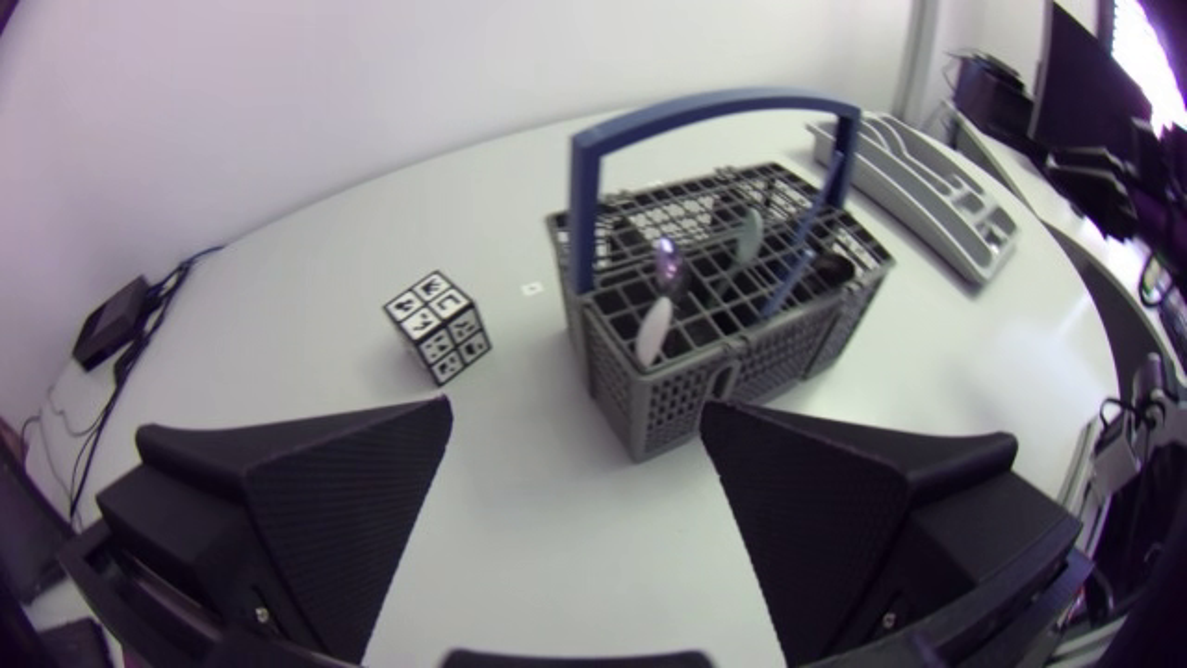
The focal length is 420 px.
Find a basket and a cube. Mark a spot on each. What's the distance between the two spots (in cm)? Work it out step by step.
Basket: at (742, 325), depth ≈ 22.2 cm
Cube: at (440, 327), depth ≈ 30.8 cm
Difference in the image plane ≈ 19.6 cm
Depth difference = 30.8 − 22.2 = 8.6 cm
Total distance = √(difference in the image plane² + depth difference²) = √(19.6² + 8.6²) = 21.4 cm
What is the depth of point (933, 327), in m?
0.330
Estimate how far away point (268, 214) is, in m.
0.576
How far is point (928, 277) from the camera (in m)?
0.379
